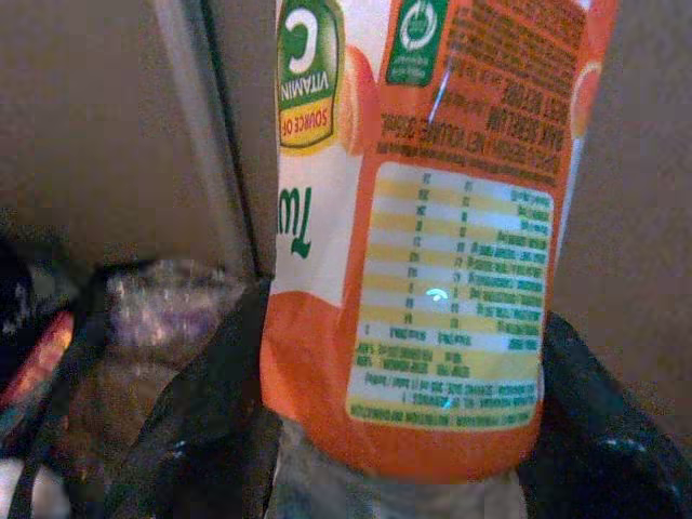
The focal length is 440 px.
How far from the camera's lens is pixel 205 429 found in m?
0.057

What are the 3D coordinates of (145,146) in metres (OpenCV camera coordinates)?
(-0.243, -0.134, 0.523)

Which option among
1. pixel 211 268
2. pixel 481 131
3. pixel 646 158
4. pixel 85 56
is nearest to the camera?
pixel 481 131

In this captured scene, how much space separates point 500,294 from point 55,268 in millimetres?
1034

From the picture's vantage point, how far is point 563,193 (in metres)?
0.066

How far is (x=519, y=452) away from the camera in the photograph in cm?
6.1

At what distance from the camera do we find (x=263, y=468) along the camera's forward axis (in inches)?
2.65

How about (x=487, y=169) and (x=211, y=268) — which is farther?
(x=211, y=268)

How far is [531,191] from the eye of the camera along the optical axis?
6.3 centimetres

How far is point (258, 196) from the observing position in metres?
0.549

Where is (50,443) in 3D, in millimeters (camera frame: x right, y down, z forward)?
(-334, 206, 489)

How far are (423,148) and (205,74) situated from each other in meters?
0.435

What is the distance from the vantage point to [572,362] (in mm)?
68

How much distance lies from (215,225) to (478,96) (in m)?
0.545

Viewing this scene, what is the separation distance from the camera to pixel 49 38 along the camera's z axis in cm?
45.9

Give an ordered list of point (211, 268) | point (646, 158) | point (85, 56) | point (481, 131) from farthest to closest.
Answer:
1. point (211, 268)
2. point (85, 56)
3. point (646, 158)
4. point (481, 131)

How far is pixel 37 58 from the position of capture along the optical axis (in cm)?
48.6

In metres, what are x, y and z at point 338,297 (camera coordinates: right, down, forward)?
(-0.001, 0.005, 0.061)

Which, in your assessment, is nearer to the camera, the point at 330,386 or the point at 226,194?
the point at 330,386

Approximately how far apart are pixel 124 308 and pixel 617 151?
506 mm

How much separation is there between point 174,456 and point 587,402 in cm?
5.7

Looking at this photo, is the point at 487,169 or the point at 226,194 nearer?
the point at 487,169

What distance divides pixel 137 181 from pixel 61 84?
13.3cm
